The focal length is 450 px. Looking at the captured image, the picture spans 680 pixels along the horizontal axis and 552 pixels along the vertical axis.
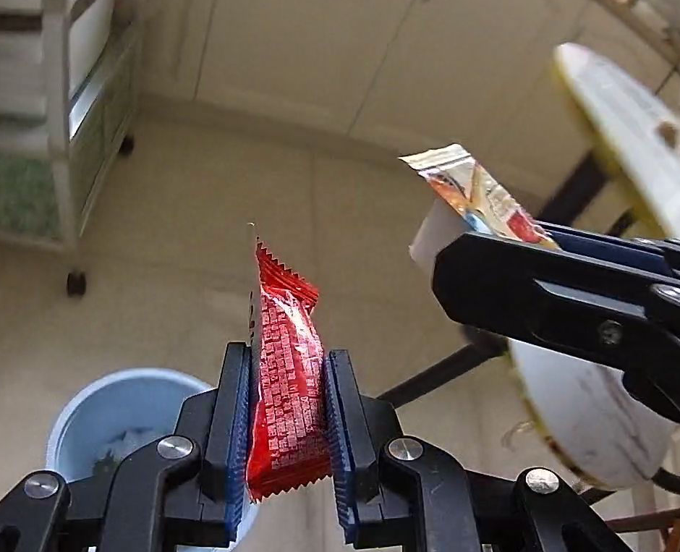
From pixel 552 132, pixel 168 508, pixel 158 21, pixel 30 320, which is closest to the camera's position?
pixel 168 508

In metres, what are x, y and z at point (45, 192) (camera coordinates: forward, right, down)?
(0.767, -0.582, -0.162)

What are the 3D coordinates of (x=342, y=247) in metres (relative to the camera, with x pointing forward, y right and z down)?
(1.144, 0.007, -0.071)

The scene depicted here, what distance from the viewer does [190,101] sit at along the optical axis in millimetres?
1228

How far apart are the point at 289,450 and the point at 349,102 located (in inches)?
51.54

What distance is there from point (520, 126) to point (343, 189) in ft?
2.12

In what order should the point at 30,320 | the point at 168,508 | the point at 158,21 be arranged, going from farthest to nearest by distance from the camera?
the point at 158,21 > the point at 30,320 > the point at 168,508

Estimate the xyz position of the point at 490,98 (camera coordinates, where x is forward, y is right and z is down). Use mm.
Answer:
(1281, 472, -533)

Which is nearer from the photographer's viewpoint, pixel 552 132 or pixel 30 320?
pixel 30 320

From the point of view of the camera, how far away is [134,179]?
3.397 feet

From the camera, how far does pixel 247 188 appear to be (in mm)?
1153

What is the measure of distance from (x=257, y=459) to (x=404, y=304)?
102.7 cm

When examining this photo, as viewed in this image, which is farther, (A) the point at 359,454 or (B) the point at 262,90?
(B) the point at 262,90

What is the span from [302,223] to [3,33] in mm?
813

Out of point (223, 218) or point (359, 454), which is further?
point (223, 218)

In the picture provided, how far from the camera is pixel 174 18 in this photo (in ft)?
3.31

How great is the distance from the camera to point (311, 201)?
1.20m

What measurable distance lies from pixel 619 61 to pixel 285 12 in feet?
3.48

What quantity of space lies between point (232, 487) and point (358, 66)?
1.28 metres

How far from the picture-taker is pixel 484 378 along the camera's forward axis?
1.09 meters

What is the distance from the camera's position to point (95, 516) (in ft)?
0.20

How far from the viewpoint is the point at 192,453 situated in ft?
0.25

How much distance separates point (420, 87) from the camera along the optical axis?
4.109ft
